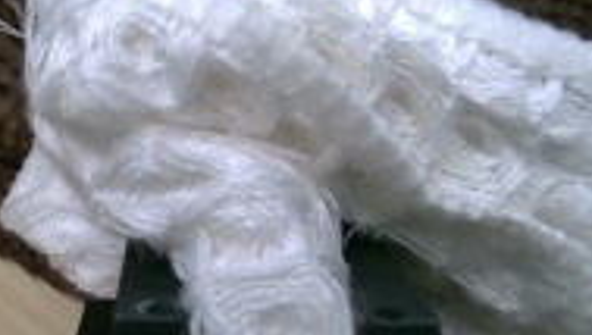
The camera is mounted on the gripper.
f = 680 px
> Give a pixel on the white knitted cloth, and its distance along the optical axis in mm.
(x=330, y=151), 86 mm
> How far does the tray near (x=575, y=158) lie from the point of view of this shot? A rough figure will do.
No tray in view, so I can't say.
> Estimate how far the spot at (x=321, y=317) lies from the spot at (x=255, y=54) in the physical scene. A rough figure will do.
30 mm.
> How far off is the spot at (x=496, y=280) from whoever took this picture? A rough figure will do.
97 mm.
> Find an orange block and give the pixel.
I can't see the orange block here.
